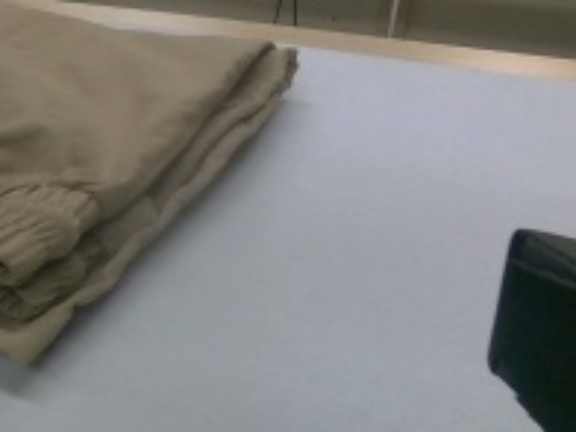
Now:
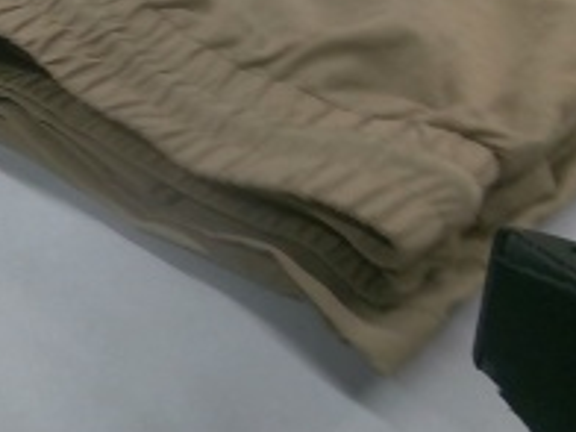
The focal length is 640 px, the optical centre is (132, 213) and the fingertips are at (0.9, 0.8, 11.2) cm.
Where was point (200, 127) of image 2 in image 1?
out of view
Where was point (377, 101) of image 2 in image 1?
[20, 178]
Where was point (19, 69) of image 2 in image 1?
out of view
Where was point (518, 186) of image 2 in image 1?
[127, 218]
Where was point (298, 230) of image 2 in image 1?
out of view
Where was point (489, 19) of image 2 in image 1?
[119, 112]
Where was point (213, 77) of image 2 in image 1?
out of view
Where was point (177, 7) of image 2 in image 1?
out of view
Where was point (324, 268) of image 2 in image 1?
out of view
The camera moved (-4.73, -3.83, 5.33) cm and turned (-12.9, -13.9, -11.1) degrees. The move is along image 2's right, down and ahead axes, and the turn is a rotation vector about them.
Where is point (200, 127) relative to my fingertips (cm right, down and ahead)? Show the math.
In image 1: out of view, so can't triangulate
Estimated depth ≈ 17.9 cm
Right of the camera = (x − centre x) × depth / focal length = (200 − 132) × 17.9 / 640 = 1.9 cm
Down from the camera = (y − centre y) × depth / focal length = (127 − 213) × 17.9 / 640 = -2.4 cm
Offset = (right, down, depth) − fingertips = (1.9, -2.4, 17.9) − (0.9, 0.8, 11.2) = (1.0, -3.2, 6.7) cm
Between the fingers? no
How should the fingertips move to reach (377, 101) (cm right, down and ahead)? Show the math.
In image 1: (20, 178)
Lens distortion: small
With the camera's turn undone = (20, 178) rotated by (12.9, 13.9, 11.1) degrees = (198, 24)
Parallax in x = 198 − 377 = -179 px
Pixels from centre = 198 − 132 = 66 px
Depth = (focal length × move right − pixels from centre × move ahead) / parallax = (640 × (-4.73) − 66 × 5.33) / (-179) = (-3027.2 − 351.78) / (-179) = -3378.98 / (-179) = 18.9 cm
Right of the camera = (x − centre x) × depth / focal length = (377 − 132) × 18.9 / 640 = 7.2 cm
Down from the camera = (y − centre y) × depth / focal length = (101 − 213) × 18.9 / 640 = -3.3 cm
Offset = (right, down, depth) − fingertips = (7.2, -3.3, 18.9) − (0.9, 0.8, 11.2) = (6.3, -4.1, 7.7) cm
Between the fingers? no
